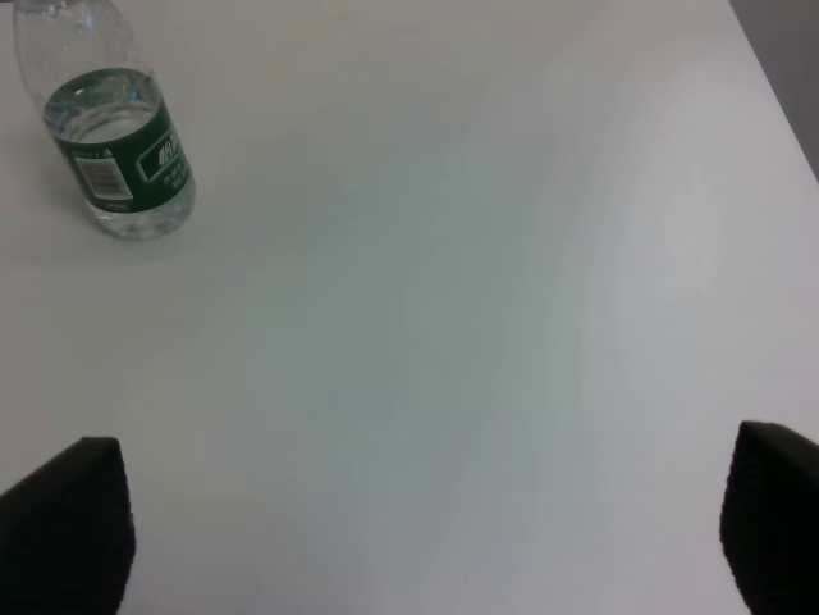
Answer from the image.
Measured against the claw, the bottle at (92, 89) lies left.
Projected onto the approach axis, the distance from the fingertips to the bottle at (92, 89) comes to 11.2 in.
